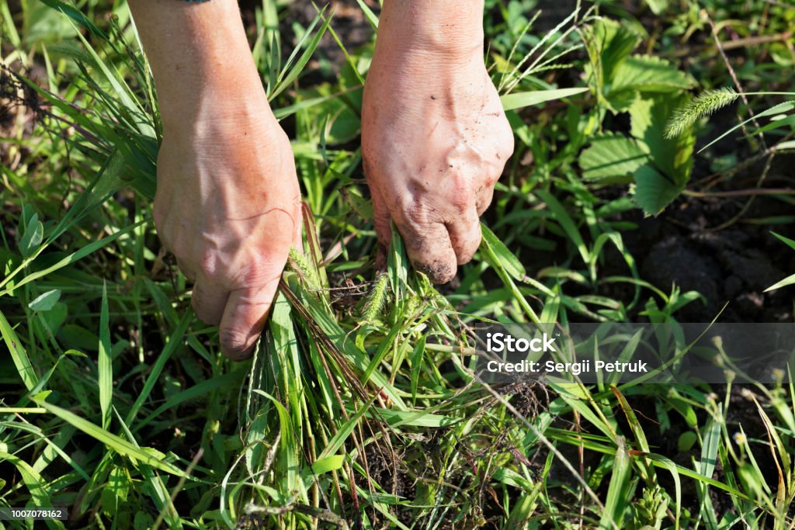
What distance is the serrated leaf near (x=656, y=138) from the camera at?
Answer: 788mm
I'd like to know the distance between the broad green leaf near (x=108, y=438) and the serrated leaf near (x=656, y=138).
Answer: 448mm
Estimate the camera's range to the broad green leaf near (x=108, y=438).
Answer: 561mm
